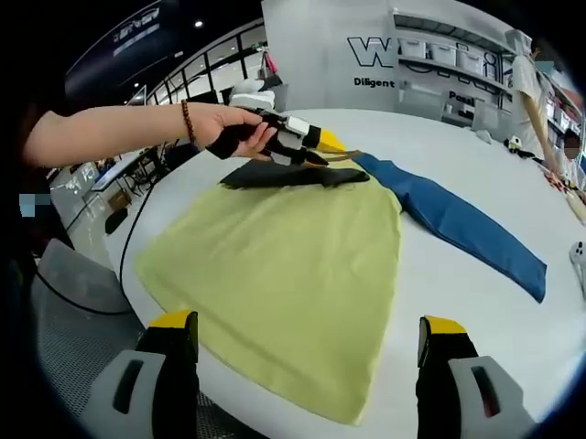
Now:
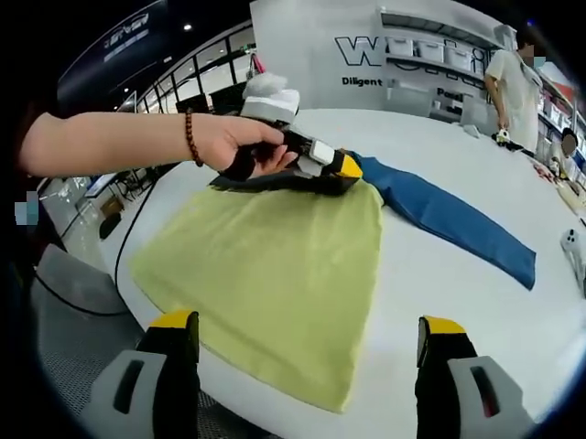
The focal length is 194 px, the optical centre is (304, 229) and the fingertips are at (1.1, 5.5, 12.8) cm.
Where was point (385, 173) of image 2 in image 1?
[403, 178]
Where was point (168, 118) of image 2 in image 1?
[168, 107]
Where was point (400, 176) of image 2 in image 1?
[417, 182]
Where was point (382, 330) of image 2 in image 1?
[400, 343]
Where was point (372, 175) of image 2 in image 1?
[389, 179]
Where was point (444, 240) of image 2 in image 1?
[462, 251]
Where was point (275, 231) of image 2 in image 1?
[287, 232]
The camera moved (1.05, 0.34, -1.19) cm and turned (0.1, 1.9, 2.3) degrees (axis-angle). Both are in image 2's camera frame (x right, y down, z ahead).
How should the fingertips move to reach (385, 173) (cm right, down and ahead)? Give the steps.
Match in image 1: (403, 178)
Lens distortion: too large to triangulate
Depth by eye ~ 30.5 cm
Right of the camera ~ 14.2 cm
Down from the camera ~ -9.7 cm
Offset = (right, down, depth) - fingertips = (14.2, -9.7, 30.5) - (1.1, 5.5, 12.8) = (13.1, -15.2, 17.7) cm
Would closing now pinch that exact spot? no
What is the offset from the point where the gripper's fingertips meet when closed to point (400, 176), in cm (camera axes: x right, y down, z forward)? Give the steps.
Match in image 1: (417, 182)
Lens distortion: too large to triangulate
Depth by eye ~ 29.2 cm
Right of the camera ~ 16.4 cm
Down from the camera ~ -8.9 cm
Offset = (right, down, depth) - fingertips = (16.4, -8.9, 29.2) - (1.1, 5.5, 12.8) = (15.3, -14.4, 16.4) cm
Would closing now pinch that exact spot? no
